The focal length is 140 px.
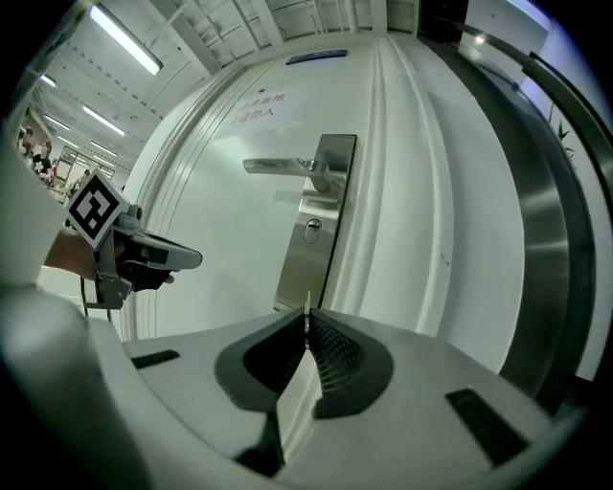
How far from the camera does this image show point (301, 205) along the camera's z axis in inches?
9.10

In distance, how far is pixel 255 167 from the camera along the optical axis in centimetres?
19.9

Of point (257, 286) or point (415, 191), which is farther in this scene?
point (257, 286)

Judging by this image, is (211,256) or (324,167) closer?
(324,167)

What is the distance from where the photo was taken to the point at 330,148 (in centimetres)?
24.4

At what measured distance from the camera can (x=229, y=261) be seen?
260mm

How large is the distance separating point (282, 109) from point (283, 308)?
19.30 inches

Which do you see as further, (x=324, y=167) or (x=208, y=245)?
(x=208, y=245)

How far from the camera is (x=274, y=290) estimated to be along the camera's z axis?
0.224 metres

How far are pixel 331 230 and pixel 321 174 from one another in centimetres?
7.9

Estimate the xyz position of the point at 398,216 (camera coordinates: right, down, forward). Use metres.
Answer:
(0.108, -0.030, 0.156)

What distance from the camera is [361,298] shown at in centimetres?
15.7

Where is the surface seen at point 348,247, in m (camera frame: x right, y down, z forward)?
(0.055, 0.008, 0.196)

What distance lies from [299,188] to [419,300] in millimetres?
242

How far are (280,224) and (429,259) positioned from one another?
21.9 cm

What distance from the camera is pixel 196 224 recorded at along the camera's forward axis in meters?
0.311

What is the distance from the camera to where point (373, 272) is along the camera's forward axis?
15.9 cm

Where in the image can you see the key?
[307,313]
